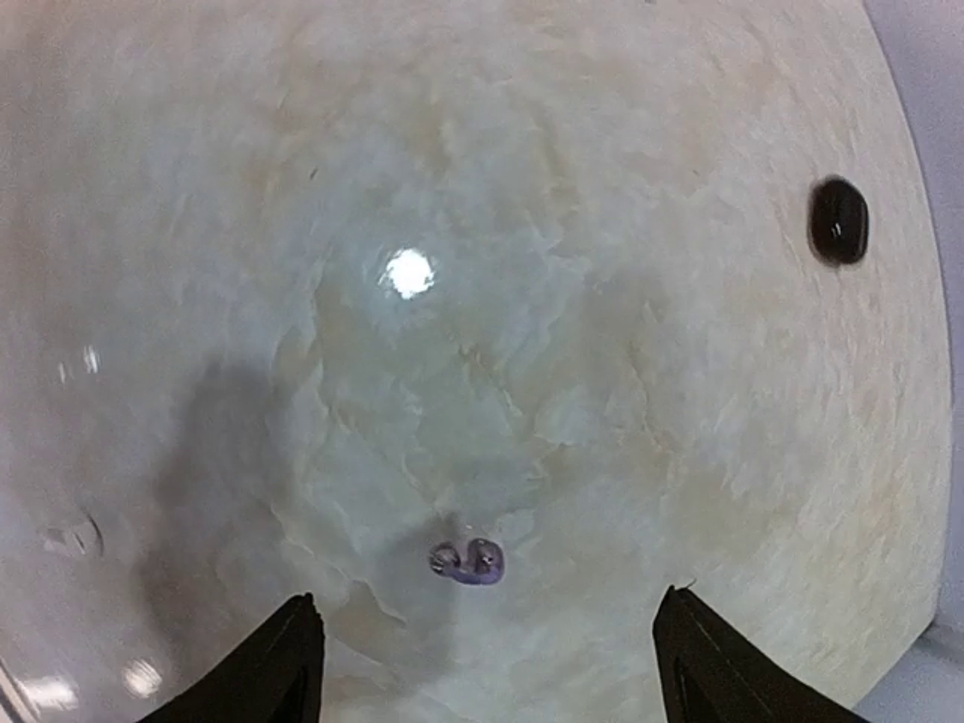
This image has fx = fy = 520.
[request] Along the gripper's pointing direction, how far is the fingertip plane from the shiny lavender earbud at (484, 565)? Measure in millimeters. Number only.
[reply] 88
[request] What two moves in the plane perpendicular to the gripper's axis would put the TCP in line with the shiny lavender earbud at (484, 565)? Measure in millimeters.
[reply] 1 left, 79 down
